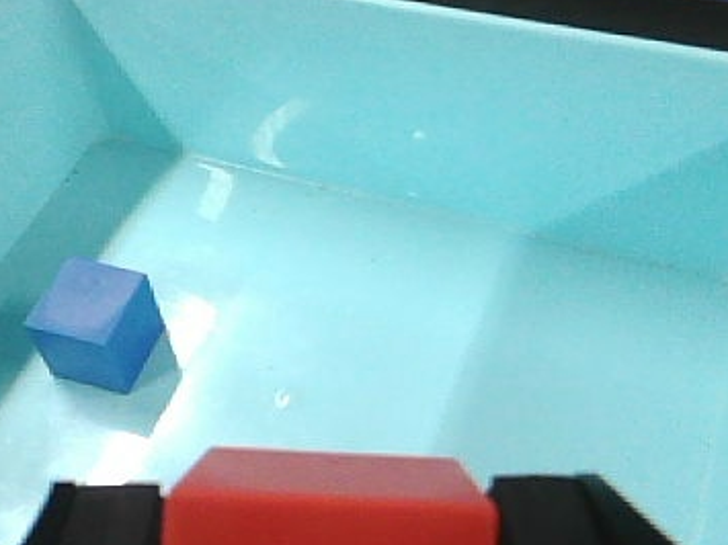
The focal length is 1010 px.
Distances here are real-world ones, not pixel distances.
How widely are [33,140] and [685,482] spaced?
296mm

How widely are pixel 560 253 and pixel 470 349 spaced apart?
62mm

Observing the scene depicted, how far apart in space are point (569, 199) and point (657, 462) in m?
0.108

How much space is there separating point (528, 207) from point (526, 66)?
7.1cm

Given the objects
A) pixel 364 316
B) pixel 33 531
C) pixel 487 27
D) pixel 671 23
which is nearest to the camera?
pixel 33 531

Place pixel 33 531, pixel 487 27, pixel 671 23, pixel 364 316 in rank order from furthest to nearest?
pixel 671 23 → pixel 364 316 → pixel 487 27 → pixel 33 531

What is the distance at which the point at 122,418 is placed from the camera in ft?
1.247

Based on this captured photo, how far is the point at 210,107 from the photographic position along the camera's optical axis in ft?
1.446

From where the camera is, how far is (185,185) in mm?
457

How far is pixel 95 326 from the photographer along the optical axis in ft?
1.193

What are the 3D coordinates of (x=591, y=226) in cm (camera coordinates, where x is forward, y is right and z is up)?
(41.3, 9.1, 1.9)

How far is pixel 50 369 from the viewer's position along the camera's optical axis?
38.9cm

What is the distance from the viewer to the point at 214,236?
437 millimetres

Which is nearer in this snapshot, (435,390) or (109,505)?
(109,505)

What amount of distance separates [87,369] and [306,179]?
0.134m

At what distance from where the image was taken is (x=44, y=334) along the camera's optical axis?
14.40 inches

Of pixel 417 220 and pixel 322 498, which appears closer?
pixel 322 498

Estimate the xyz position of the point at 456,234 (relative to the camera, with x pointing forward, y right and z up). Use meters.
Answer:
(0.431, 0.039, 0.016)

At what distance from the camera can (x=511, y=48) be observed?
0.363 metres

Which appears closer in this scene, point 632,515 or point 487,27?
point 632,515

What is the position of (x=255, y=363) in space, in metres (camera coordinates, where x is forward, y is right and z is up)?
(0.393, -0.042, -0.035)

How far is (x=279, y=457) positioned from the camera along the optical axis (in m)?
0.116

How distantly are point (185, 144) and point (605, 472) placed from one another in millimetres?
236
